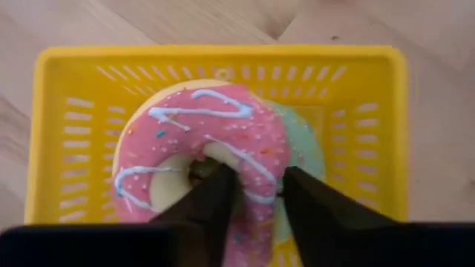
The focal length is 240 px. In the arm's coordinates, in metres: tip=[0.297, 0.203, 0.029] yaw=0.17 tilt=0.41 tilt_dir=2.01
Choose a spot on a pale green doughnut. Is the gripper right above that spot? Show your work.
Pale green doughnut: pixel (308, 160)
Where the gripper would land: (260, 173)
Error right in the picture ≈ 0.023 m
Error up in the picture ≈ 0.005 m
Picture right, in the arm's axes = (cos(yaw), sin(yaw)) = (cos(0.17), sin(0.17)) = (0.986, 0.169)
Picture up, in the arm's axes = (-sin(yaw), cos(yaw)) = (-0.169, 0.986)
Move = error right × picture right + error up × picture up = 0.023 × (0.986, 0.169) + 0.005 × (-0.169, 0.986) = (0.022, 0.009) m
Target = tip + move = (0.297, 0.203) + (0.022, 0.009) = (0.319, 0.212) m
Distance to move = √(0.022² + 0.009²) = 0.024 m
Lined up (within 0.02 m)? 0.024 ≥ 0.02, so no
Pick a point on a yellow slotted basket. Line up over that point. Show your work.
Yellow slotted basket: pixel (74, 133)
Where the gripper would land: (260, 173)
Error right in the picture ≈ -0.091 m
Error up in the picture ≈ 0.018 m
Picture right, in the arm's axes = (cos(yaw), sin(yaw)) = (cos(0.17), sin(0.17)) = (0.986, 0.169)
Picture up, in the arm's axes = (-sin(yaw), cos(yaw)) = (-0.169, 0.986)
Move = error right × picture right + error up × picture up = -0.091 × (0.986, 0.169) + 0.018 × (-0.169, 0.986) = (-0.093, 0.002) m
Target = tip + move = (0.297, 0.203) + (-0.093, 0.002) = (0.204, 0.205) m
Distance to move = √((-0.093)² + 0.002²) = 0.093 m
Lined up already (within 0.02 m)? 0.093 ≥ 0.02, so no
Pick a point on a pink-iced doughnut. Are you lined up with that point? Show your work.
Pink-iced doughnut: pixel (215, 148)
Where the gripper would land: (260, 173)
Error right in the picture ≈ -0.017 m
Error up in the picture ≈ 0.011 m
Picture right, in the arm's axes = (cos(yaw), sin(yaw)) = (cos(0.17), sin(0.17)) = (0.986, 0.169)
Picture up, in the arm's axes = (-sin(yaw), cos(yaw)) = (-0.169, 0.986)
Move = error right × picture right + error up × picture up = -0.017 × (0.986, 0.169) + 0.011 × (-0.169, 0.986) = (-0.019, 0.008) m
Target = tip + move = (0.297, 0.203) + (-0.019, 0.008) = (0.278, 0.211) m
Distance to move = √((-0.019)² + 0.008²) = 0.021 m
Lined up (within 0.02 m)? 0.021 ≥ 0.02, so no
